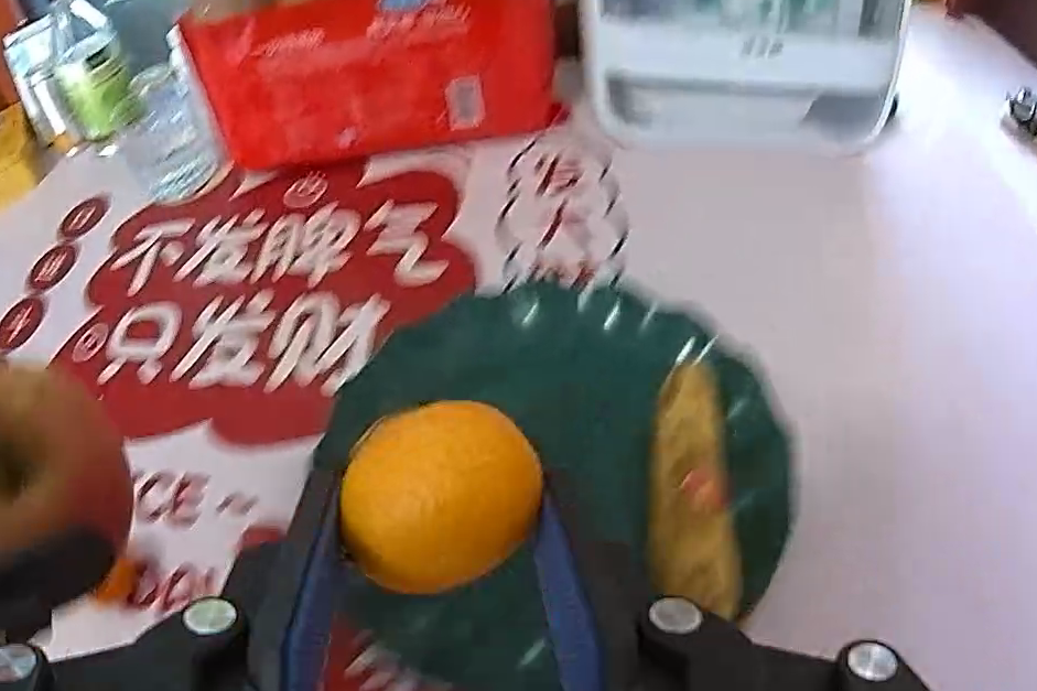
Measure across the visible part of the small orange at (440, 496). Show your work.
Actual size ≈ 3.2 cm
Edges: (411, 410), (468, 580)
Apparent size = √((468 − 411)² + (580 − 410)²) = 179 px
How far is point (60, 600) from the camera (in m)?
0.114
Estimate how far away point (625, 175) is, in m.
0.487
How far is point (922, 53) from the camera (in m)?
0.568
